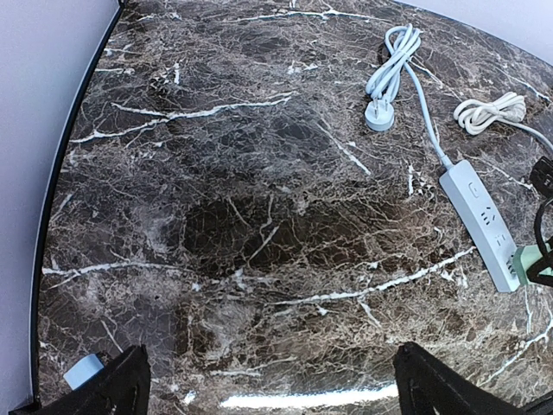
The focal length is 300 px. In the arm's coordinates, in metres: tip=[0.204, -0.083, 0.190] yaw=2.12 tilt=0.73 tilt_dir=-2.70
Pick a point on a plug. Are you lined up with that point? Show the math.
Plug: at (378, 112)
Where the gripper would land if it went straight down: (257, 324)
Gap right in the image ≈ 0.142 m
Gap up in the image ≈ 0.227 m
Image right, in the arm's axes = (cos(yaw), sin(yaw)) = (cos(2.12), sin(2.12)) = (-0.522, 0.853)
Image up, in the arm's axes = (-sin(yaw), cos(yaw)) = (-0.853, -0.522)
Move = gap right × image right + gap up × image up = 0.142 × (-0.522, 0.853) + 0.227 × (-0.853, -0.522) = (-0.268, 0.003) m
New position = tip + move = (0.204, -0.083) + (-0.268, 0.003) = (-0.064, -0.080) m
Length of the move = √((-0.268)² + 0.003²) = 0.268 m
Lined up (within 0.02 m)? 0.268 ≥ 0.02, so no
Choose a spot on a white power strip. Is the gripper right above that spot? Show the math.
White power strip: at (469, 196)
Where the gripper would land if it went straight down: (257, 324)
Gap right in the image ≈ 0.245 m
Gap up in the image ≈ 0.123 m
Image right, in the arm's axes = (cos(yaw), sin(yaw)) = (cos(2.12), sin(2.12)) = (-0.522, 0.853)
Image up, in the arm's axes = (-sin(yaw), cos(yaw)) = (-0.853, -0.522)
Move = gap right × image right + gap up × image up = 0.245 × (-0.522, 0.853) + 0.123 × (-0.853, -0.522) = (-0.233, 0.145) m
New position = tip + move = (0.204, -0.083) + (-0.233, 0.145) = (-0.029, 0.062) m
Length of the move = √((-0.233)² + 0.145²) = 0.274 m
Lined up (within 0.02 m)? 0.274 ≥ 0.02, so no
